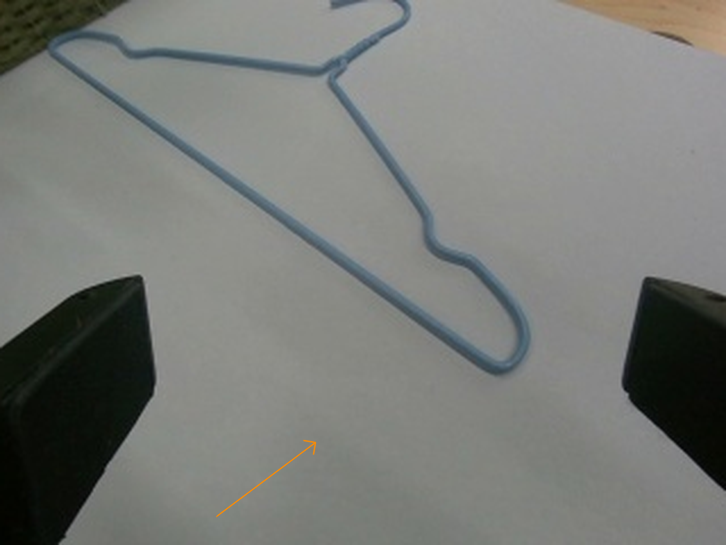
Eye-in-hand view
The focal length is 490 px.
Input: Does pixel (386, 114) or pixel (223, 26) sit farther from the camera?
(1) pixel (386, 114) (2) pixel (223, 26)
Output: (2) pixel (223, 26)
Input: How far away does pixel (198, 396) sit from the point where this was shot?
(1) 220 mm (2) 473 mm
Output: (1) 220 mm
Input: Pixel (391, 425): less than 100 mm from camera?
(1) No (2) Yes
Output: (1) No
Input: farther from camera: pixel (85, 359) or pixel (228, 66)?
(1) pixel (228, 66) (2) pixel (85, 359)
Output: (1) pixel (228, 66)
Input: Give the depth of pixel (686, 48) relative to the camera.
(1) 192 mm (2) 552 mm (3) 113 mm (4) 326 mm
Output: (4) 326 mm
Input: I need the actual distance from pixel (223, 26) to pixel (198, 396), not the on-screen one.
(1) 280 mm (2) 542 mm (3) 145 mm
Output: (1) 280 mm
